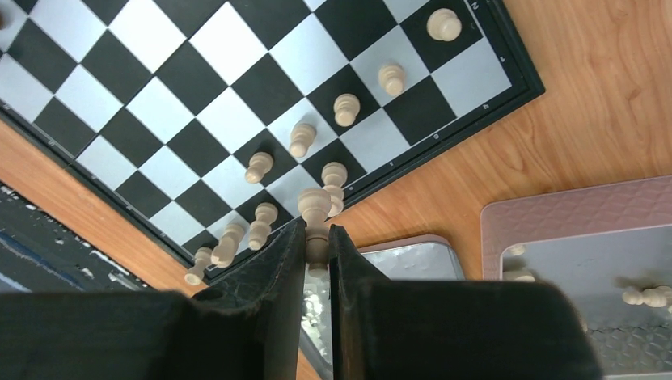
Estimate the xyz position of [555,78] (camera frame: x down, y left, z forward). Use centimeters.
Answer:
(-7.4, -14.4, 22.8)

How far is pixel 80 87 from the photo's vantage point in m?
0.233

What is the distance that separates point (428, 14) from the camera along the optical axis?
19.5 cm

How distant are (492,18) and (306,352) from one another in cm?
36.7

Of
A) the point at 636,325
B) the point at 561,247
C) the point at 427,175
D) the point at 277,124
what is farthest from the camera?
the point at 636,325

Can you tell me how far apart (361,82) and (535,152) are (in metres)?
0.142

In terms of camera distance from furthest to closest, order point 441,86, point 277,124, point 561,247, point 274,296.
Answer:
point 561,247 → point 277,124 → point 441,86 → point 274,296

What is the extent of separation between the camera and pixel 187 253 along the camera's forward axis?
12.23 inches

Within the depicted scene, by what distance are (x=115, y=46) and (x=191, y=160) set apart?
0.087m

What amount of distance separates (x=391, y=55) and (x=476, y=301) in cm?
19.9

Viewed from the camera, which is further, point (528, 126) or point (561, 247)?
point (561, 247)

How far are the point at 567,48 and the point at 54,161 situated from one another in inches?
14.86

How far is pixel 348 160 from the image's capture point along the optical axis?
24.8 cm

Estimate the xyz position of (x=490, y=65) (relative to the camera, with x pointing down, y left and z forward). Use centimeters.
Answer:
(-7.5, -9.3, 20.8)

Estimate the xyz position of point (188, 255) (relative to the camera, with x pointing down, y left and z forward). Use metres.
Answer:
(0.059, 0.133, 0.311)

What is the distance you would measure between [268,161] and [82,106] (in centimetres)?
13.8

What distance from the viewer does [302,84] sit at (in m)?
0.221

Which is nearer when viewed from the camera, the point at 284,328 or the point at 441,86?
the point at 284,328

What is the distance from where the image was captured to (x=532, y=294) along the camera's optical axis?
0.034m

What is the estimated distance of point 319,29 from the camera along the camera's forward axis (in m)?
0.203

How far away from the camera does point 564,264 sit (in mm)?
307

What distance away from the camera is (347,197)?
0.265m

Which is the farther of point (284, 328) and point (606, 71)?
point (606, 71)
